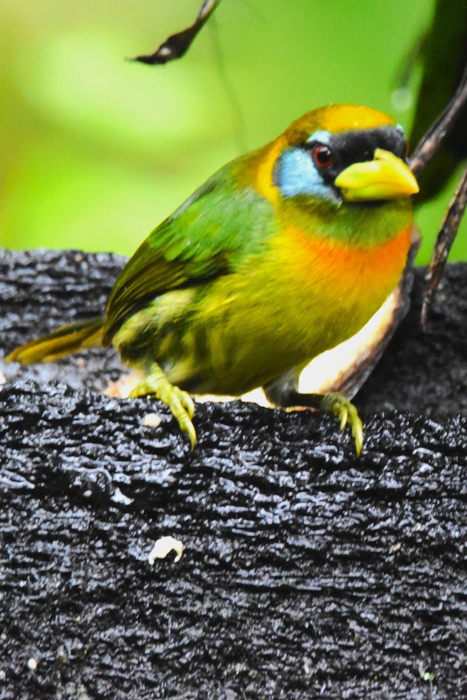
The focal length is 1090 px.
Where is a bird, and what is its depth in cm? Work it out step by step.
Pixel: (262, 269)
Endpoints: (24, 364), (404, 154)
Apparent size = sqrt((404 - 24)^2 + (364 - 154)^2) = 434 px
Real size ≈ 13.0 cm
Depth = focal length * real size / apparent size = 1090 * 13.0 / 434 = 32.6 cm
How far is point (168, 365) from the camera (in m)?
0.353
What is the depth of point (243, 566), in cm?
29.5
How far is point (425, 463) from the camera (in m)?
0.304
